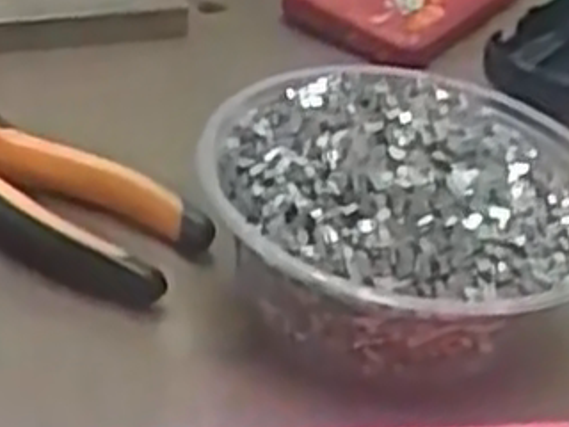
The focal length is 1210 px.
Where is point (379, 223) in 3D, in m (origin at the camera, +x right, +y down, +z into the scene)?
(0.028, 0.003, 0.361)

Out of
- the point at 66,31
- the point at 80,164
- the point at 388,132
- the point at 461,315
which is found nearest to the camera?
the point at 461,315

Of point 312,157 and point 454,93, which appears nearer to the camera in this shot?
point 312,157

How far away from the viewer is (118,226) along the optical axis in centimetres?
43.5

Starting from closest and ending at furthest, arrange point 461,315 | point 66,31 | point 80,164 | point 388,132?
point 461,315, point 388,132, point 80,164, point 66,31

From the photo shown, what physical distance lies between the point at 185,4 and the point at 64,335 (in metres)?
0.229

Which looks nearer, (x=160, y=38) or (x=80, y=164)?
(x=80, y=164)

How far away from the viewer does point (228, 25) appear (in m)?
0.594

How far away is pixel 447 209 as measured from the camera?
36.5 centimetres

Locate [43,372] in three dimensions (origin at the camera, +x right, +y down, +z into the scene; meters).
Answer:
(-0.076, 0.050, 0.377)

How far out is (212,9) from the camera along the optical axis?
0.599 m

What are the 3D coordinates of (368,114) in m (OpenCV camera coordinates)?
(0.027, -0.032, 0.393)

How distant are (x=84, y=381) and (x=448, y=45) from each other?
0.285 meters

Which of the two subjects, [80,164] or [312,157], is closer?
[312,157]

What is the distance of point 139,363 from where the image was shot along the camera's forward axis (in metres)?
0.387

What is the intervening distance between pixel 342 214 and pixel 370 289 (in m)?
0.031

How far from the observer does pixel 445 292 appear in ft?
1.137

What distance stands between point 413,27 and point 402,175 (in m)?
0.229

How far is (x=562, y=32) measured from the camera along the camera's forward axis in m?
0.599

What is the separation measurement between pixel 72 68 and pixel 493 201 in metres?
0.240

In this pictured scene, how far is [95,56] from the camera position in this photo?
1.795ft

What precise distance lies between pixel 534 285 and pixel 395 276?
0.130ft

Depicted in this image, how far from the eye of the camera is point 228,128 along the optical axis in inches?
15.72
